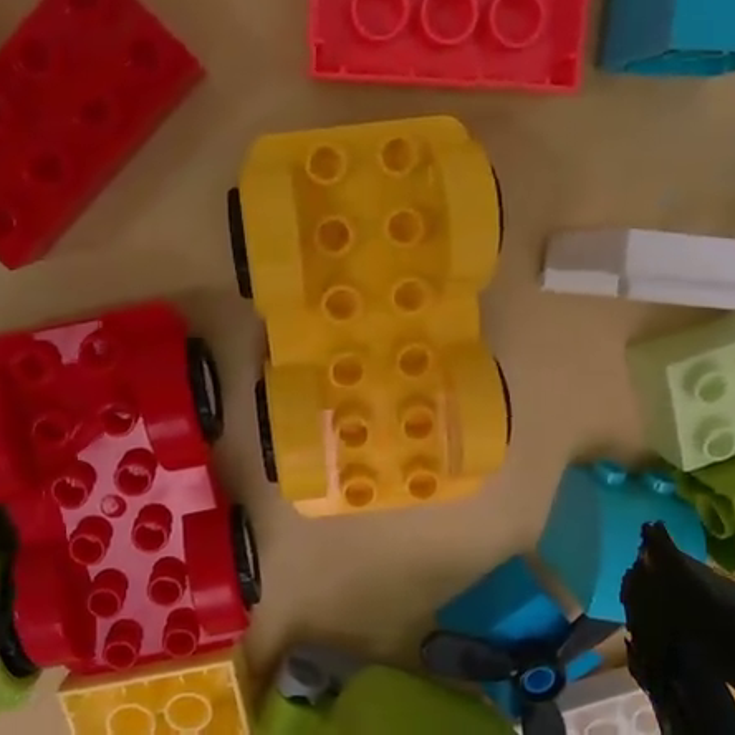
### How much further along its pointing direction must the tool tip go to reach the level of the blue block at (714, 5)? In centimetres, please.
8.4 centimetres

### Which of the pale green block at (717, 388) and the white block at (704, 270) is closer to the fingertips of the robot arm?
the white block

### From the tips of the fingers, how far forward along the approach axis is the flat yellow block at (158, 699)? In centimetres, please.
4.5 centimetres

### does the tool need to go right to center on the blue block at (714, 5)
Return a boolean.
true

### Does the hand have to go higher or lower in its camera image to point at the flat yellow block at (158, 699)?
down

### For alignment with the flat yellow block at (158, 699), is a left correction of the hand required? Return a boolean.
true

